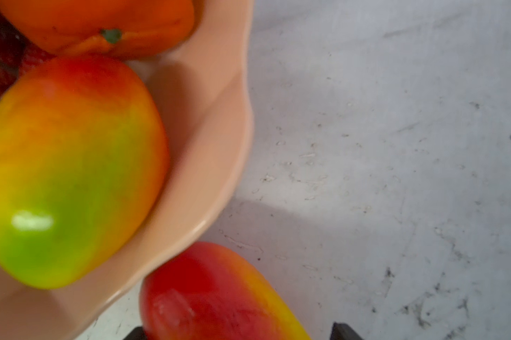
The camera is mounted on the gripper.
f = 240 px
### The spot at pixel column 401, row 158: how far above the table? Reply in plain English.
Relative to the table, the height of the spot at pixel column 401, row 158 is 0.0 cm.

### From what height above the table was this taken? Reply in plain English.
The lens's height over the table is 12.2 cm.

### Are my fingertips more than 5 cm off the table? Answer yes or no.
no

